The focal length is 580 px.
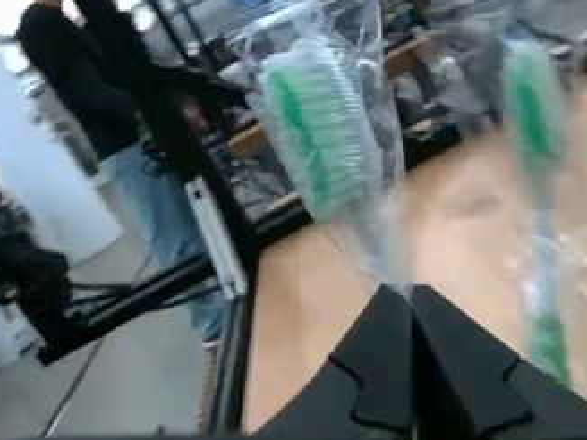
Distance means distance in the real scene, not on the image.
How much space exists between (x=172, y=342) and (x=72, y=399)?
592mm

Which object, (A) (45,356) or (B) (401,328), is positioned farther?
(A) (45,356)

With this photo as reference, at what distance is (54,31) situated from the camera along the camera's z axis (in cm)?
201.1

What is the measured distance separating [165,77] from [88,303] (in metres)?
0.300

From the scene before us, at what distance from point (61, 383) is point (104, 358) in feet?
0.812

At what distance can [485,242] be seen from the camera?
409 millimetres

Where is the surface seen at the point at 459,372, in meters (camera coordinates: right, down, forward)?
(0.021, 0.019, 0.070)

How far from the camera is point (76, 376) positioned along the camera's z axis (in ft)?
11.087

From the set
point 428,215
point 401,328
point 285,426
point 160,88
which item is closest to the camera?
point 285,426

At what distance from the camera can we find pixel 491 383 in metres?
0.066

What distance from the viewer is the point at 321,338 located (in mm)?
417

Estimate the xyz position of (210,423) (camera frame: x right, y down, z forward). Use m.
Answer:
(-0.053, 0.132, 0.388)

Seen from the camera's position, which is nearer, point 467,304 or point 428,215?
point 467,304

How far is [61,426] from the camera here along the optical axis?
2.881 metres

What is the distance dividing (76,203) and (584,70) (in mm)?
5284

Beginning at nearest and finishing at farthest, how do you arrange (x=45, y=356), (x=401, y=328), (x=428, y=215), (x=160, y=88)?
(x=401, y=328) → (x=428, y=215) → (x=160, y=88) → (x=45, y=356)

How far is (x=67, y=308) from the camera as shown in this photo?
2.392 ft

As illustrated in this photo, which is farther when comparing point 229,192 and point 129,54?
point 229,192

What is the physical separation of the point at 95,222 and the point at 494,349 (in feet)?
18.670

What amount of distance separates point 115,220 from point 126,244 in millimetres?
348

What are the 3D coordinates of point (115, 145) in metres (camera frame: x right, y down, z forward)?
(-0.629, -0.267, 2.157)

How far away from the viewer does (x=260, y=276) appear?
2.013ft

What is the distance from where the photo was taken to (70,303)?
0.733 metres
